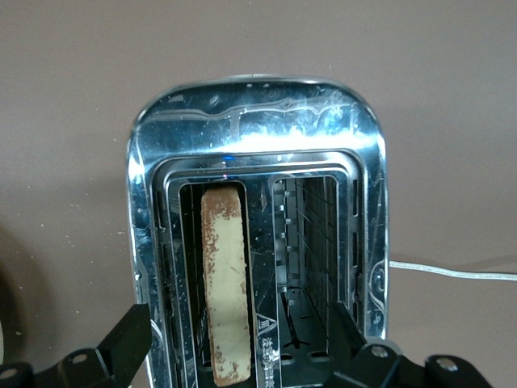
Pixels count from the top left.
The chrome toaster at 296,141: still ahead of the fingertips after they advance 1.3 inches in the direction they face?
Options: No | Yes
Answer: No
Shift needed to aim at the chrome toaster at 296,141, excluding any forward motion?
Options: 1.2 inches left; 3.4 inches up | 1.2 inches right; 3.4 inches down | 1.2 inches left; 3.4 inches down | 1.2 inches right; 3.4 inches up
Answer: 1.2 inches right; 3.4 inches up
